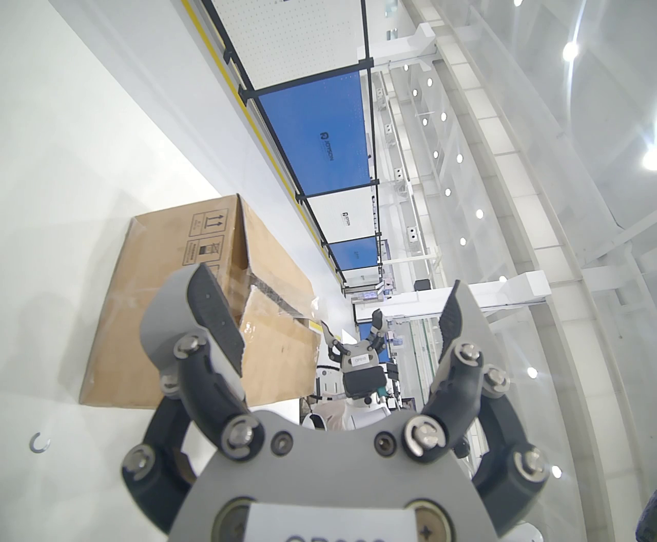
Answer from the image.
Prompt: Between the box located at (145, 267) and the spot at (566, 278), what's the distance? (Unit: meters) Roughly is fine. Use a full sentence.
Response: The distance separating the box located at (145, 267) and the spot at (566, 278) is roughly 5.7 m.

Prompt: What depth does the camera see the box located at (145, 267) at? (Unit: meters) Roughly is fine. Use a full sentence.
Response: The box located at (145, 267) has a depth from the camera of 0.3 m.

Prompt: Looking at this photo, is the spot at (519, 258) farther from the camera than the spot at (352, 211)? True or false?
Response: True

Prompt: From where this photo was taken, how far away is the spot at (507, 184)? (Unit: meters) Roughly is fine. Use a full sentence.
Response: Relative to the camera, the spot at (507, 184) sits at a depth of 4.7 m.

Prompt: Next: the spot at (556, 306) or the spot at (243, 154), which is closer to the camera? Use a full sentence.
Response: Out of the spot at (556, 306) and the spot at (243, 154), closest to the camera is the spot at (243, 154).

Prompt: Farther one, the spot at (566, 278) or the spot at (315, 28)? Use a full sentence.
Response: Seen from the camera, of the spot at (566, 278) and the spot at (315, 28) the further one is the spot at (566, 278).

